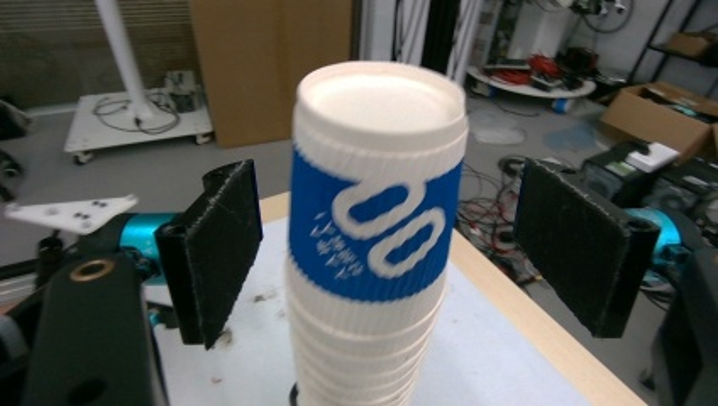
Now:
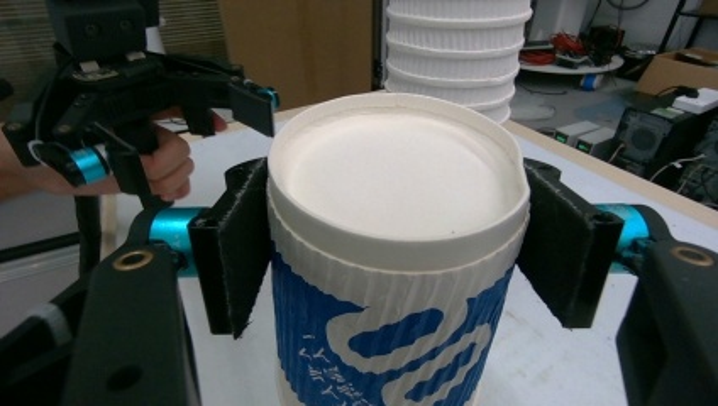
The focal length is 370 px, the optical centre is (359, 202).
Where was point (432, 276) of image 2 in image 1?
moved
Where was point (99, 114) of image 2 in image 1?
out of view
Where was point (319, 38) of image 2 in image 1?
[295, 54]
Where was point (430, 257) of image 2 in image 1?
moved
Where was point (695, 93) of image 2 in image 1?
[646, 151]
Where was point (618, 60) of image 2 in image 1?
[590, 84]
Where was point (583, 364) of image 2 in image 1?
out of view
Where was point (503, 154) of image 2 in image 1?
moved
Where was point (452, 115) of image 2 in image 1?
moved
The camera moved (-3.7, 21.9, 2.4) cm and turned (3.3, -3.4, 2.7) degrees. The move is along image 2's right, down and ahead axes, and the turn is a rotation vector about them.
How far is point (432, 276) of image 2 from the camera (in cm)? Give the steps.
Same point in image 1: it moved, so can't triangulate
Estimated depth ≈ 6.9 cm
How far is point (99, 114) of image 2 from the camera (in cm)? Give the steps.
Same point in image 1: out of view, so can't triangulate
Estimated depth ≈ 19.5 cm
